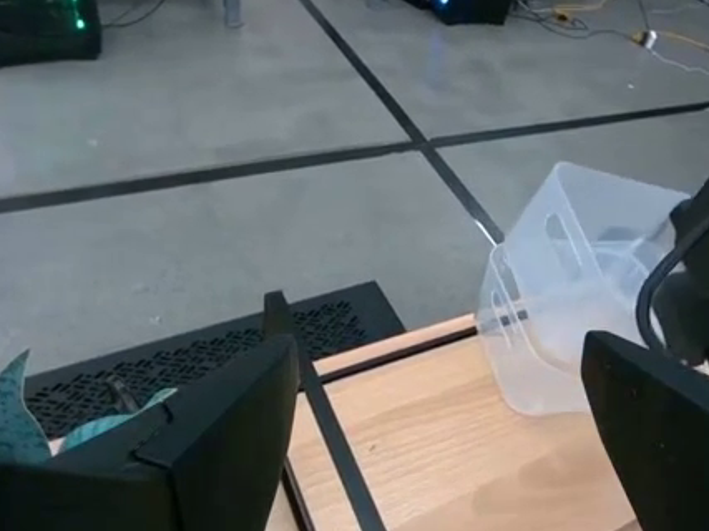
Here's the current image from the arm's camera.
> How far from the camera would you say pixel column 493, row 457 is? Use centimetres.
43 cm
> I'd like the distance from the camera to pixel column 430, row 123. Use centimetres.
245 cm
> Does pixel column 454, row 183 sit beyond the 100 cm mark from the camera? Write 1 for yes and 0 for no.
1
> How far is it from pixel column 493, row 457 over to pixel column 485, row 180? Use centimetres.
192 cm
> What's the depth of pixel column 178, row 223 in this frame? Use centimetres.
180 cm
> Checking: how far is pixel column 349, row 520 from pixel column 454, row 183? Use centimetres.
190 cm
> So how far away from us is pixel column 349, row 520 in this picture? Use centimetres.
38 cm
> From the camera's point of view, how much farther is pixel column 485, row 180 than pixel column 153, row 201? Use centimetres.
36 cm
